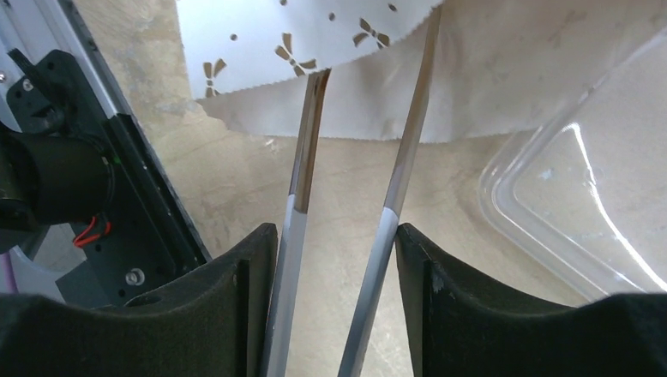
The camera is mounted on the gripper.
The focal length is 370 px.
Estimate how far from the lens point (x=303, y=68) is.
12.2 cm

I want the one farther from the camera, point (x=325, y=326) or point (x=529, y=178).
Point (x=325, y=326)

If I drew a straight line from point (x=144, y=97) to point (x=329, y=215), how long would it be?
16.9 cm

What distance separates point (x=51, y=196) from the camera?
23.4 cm

